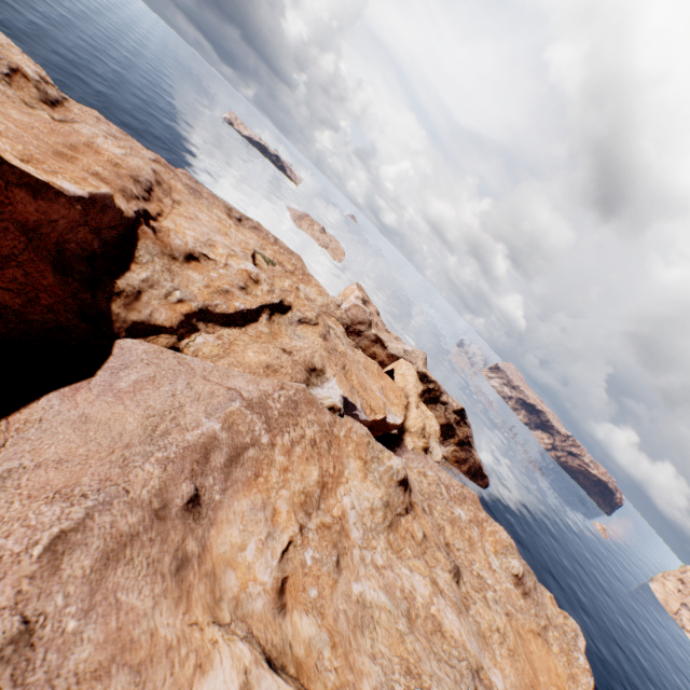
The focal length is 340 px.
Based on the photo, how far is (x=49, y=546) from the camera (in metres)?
11.3

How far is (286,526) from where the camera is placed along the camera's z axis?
19547 millimetres

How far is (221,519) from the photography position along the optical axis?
16859 millimetres

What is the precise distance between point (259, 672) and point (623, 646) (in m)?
102

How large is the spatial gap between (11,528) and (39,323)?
11540 mm

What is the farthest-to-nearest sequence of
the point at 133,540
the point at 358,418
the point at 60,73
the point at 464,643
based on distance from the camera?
the point at 60,73 → the point at 358,418 → the point at 464,643 → the point at 133,540

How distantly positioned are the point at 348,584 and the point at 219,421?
40.4 feet

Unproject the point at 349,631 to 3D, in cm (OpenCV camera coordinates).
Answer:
(25, 1496, 1803)

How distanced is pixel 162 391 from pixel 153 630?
489 inches

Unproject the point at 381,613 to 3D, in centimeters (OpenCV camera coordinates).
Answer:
(209, 1557, 1997)

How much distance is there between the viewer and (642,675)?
7062 cm

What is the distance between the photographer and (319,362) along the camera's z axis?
34531 millimetres

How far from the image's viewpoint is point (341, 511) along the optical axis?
23.9 meters

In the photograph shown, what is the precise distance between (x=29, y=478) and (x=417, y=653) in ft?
68.5

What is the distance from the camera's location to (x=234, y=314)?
108 ft

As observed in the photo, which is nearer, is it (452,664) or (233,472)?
(233,472)

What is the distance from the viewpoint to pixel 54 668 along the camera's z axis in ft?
31.4

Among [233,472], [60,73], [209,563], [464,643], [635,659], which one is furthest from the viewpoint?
[635,659]

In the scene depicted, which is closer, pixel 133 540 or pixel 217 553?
pixel 133 540

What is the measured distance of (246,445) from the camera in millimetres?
20250

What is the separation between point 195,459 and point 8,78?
3568 cm

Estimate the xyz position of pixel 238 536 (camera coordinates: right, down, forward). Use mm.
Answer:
(-5247, 9456, 17047)

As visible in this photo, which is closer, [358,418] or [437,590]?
[437,590]
